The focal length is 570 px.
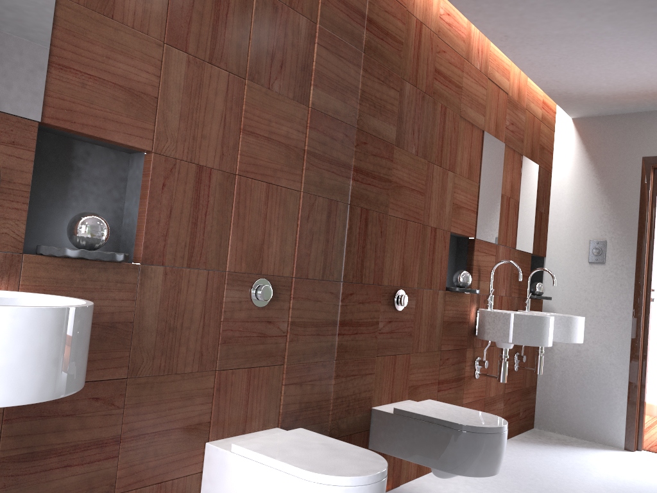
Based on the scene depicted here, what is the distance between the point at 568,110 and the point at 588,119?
0.23ft

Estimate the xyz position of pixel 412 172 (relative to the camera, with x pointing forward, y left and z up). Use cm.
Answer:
(216, -32, 28)

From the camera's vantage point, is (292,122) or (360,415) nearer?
(292,122)

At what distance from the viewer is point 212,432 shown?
1814 millimetres

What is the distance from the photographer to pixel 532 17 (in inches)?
75.8

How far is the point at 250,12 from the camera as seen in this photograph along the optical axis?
6.17ft

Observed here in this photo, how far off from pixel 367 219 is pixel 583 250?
820 mm

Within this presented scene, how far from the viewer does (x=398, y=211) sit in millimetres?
2179

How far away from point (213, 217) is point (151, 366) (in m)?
0.49

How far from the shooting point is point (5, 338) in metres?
0.94

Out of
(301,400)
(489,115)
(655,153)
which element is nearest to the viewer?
(655,153)

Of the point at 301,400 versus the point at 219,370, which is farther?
the point at 301,400

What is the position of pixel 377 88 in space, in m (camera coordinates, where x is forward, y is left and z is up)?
(2.30, -0.20, 0.64)

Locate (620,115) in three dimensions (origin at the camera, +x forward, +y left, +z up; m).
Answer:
(1.72, -0.88, 0.40)

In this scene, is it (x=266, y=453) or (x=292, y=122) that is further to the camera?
(x=292, y=122)

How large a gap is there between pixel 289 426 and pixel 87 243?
1045 millimetres

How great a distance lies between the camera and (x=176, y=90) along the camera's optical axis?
1668 mm

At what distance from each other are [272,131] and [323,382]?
38.9 inches

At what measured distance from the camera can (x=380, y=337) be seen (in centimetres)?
217

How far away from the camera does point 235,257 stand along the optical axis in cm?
186

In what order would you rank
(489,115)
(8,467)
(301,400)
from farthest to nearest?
(301,400), (489,115), (8,467)

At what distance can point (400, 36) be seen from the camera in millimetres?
2256

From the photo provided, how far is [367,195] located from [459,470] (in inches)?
41.8
